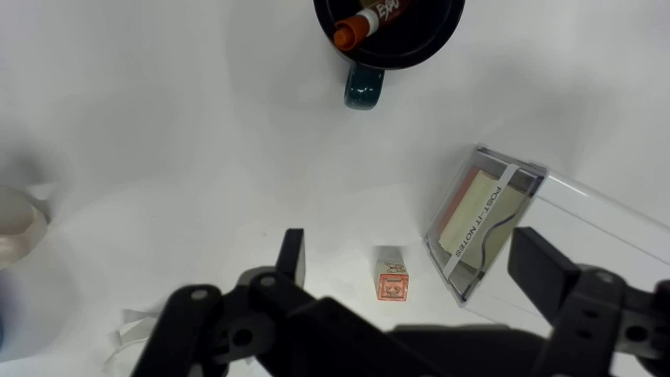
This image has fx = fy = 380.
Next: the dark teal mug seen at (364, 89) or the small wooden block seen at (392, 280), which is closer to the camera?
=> That's the dark teal mug.
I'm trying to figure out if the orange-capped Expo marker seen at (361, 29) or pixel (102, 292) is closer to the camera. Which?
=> Closer: the orange-capped Expo marker seen at (361, 29)
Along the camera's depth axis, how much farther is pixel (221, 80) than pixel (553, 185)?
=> Estimated 4.3 in.
